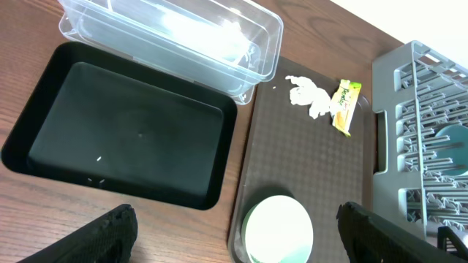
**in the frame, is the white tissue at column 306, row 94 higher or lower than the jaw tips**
higher

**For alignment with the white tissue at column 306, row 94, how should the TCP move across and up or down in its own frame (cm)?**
right 14.6, then down 7.7

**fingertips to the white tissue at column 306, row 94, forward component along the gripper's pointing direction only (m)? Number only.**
0.409

